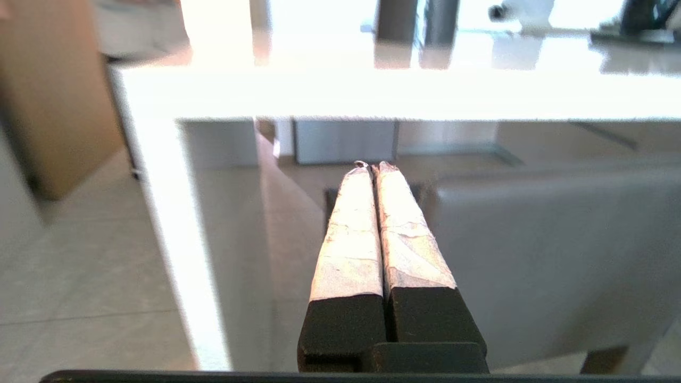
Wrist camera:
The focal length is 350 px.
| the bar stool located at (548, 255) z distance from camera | 12.5 in |
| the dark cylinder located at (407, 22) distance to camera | 21.1 in |
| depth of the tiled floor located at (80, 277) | 50.3 in |
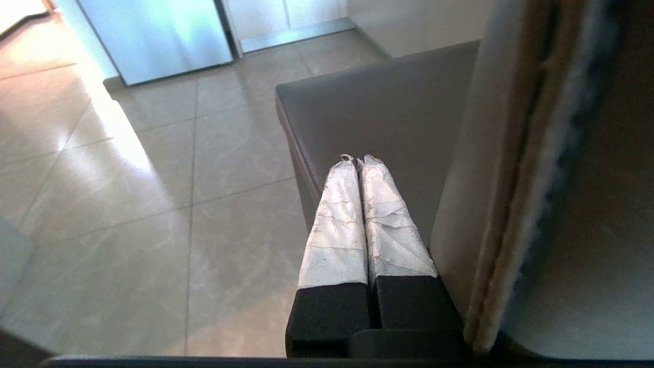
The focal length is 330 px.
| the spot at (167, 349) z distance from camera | 30.7 in |
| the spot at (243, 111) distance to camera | 61.0 in |
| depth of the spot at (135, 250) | 39.9 in |
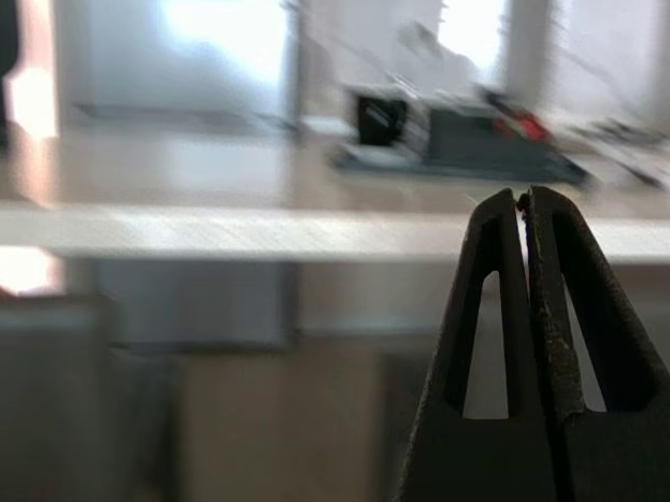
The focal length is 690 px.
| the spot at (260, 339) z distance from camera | 98.8 in |
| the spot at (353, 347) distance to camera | 99.6 in |
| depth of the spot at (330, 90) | 116.4 in |
